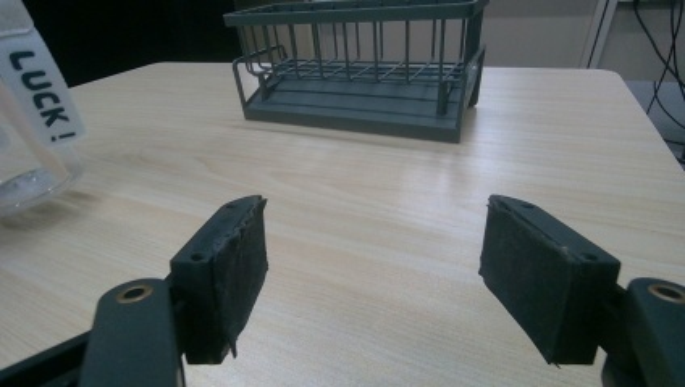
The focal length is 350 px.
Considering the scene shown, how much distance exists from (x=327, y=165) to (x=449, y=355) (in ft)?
0.575

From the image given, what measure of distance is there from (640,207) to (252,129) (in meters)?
0.316

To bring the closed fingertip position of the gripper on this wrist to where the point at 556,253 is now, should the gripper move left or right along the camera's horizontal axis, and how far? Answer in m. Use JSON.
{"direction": "right", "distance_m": 0.034}

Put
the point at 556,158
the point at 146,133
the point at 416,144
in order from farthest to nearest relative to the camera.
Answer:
the point at 146,133
the point at 416,144
the point at 556,158

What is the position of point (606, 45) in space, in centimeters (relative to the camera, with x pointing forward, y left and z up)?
(135.2, -102.7, 57.3)

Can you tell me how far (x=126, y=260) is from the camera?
20.5 cm

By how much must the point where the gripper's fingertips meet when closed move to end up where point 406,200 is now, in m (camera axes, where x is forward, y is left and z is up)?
(0.120, -0.034, 0.002)

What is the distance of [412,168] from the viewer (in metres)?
0.268

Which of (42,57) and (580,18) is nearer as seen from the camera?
(42,57)

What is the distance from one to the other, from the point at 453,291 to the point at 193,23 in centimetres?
114.1

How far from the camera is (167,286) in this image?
2.50 inches

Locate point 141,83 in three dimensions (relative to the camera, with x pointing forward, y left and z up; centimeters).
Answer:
(56.0, 32.2, 17.7)

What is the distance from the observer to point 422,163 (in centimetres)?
27.3

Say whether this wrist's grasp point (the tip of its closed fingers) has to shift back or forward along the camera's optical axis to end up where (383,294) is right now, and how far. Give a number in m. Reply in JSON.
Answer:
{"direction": "forward", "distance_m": 0.057}

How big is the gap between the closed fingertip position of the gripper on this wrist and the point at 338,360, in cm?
7.0

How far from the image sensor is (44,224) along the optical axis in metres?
0.243

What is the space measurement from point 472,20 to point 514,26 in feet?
4.743

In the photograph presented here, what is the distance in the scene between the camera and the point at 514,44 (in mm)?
1501

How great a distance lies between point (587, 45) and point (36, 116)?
1726 mm

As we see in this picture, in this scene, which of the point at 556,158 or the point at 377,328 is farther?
the point at 556,158

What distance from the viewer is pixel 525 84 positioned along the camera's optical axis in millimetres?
410

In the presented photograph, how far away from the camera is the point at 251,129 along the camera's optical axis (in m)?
0.358

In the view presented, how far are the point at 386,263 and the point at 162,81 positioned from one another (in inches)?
20.80

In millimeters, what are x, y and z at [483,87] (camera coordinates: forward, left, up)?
(411, -166, 124)

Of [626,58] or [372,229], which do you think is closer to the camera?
[372,229]

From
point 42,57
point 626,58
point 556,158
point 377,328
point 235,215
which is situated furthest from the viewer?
point 626,58

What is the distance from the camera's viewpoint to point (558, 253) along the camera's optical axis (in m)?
0.069
